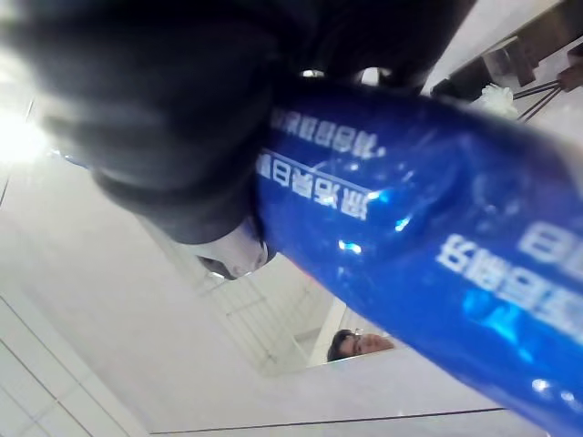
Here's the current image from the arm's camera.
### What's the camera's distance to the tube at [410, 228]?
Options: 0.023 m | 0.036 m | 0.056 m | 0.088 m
0.056 m

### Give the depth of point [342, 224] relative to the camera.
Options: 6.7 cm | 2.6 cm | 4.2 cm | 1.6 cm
6.7 cm

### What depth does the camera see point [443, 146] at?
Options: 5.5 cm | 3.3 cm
5.5 cm

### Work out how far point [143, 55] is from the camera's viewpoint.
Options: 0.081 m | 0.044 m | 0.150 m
0.044 m

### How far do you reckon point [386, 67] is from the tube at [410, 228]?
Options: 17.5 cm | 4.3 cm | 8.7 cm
4.3 cm

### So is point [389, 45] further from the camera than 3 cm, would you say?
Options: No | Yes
Yes

